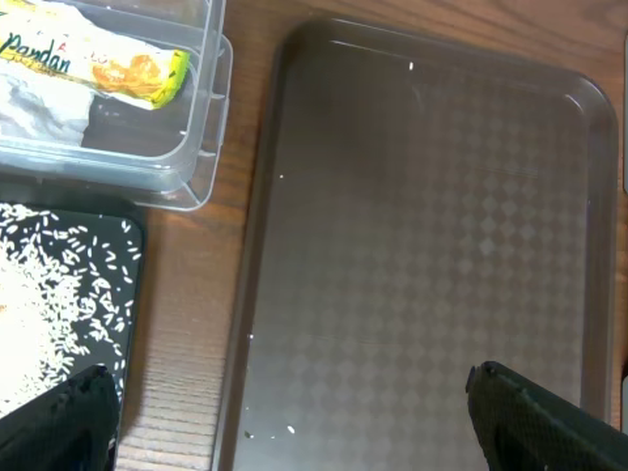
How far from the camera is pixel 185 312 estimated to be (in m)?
0.298

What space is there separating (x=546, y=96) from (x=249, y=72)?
0.259m

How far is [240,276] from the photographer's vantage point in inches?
12.12

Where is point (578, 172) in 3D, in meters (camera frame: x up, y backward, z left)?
(0.055, -0.380, -0.229)

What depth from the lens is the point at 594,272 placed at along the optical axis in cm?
37.0

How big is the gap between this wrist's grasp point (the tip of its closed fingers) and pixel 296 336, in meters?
0.221

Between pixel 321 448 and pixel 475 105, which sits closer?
pixel 321 448

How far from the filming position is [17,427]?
0.064 meters

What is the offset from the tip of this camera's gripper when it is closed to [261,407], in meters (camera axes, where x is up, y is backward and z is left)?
(-0.089, -0.205, 0.032)

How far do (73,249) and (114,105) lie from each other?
107 mm

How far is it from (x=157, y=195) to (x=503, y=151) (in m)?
0.283

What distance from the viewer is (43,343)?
274mm

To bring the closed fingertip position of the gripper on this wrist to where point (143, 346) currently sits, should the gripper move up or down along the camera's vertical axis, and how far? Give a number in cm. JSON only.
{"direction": "down", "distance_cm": 4.3}

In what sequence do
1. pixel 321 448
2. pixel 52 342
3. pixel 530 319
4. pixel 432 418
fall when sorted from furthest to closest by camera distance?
pixel 530 319 > pixel 432 418 > pixel 321 448 > pixel 52 342

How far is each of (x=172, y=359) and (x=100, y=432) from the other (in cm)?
21.6

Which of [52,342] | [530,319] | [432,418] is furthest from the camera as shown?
[530,319]

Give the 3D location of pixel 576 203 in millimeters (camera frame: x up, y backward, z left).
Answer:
(27, -375, -224)

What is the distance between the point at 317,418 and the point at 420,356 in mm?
91

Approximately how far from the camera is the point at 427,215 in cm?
34.5

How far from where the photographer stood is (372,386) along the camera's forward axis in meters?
0.319

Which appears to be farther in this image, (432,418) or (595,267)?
(595,267)

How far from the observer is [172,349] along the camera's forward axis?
0.293 metres

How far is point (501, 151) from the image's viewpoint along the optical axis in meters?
0.367

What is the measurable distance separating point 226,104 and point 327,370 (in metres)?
0.213

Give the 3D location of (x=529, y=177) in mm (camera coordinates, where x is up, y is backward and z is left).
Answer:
(49, -369, -181)

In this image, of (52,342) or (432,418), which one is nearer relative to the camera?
(52,342)

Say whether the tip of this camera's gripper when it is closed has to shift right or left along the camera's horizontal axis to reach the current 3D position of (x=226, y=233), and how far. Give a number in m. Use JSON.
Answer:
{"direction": "left", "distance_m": 0.058}
